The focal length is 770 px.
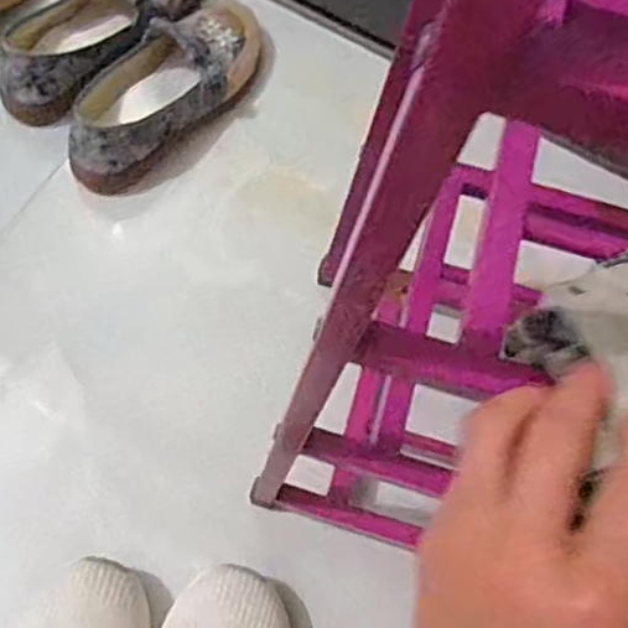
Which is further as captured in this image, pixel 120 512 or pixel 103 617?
pixel 120 512

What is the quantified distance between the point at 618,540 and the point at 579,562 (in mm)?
13

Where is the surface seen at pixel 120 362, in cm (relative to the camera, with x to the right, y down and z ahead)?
(-16.4, 4.1, 63.6)

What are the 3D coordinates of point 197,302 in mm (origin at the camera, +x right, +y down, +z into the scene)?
(-102, -9, 663)

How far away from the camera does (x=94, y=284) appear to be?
0.651 metres

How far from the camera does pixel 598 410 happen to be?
25.9 cm

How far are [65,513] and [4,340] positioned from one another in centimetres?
15.3

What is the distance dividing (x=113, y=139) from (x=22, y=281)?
0.146m

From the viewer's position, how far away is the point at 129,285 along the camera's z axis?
657 millimetres

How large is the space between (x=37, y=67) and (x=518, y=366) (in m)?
0.558

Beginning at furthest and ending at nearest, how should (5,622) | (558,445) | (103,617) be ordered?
1. (5,622)
2. (103,617)
3. (558,445)

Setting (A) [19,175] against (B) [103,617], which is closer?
(B) [103,617]

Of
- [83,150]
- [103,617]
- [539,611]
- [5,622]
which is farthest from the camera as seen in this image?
[83,150]

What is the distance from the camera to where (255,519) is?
2.029 feet

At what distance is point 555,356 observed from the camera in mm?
285

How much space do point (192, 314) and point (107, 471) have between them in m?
0.151

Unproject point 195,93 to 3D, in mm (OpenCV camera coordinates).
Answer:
(-111, -203, 706)

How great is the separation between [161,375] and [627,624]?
473mm

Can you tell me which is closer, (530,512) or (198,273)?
(530,512)

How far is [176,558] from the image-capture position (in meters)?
0.603

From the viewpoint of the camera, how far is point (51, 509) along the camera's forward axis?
23.97 inches

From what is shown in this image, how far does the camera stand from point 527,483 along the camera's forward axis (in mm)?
239

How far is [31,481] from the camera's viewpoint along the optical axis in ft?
2.001
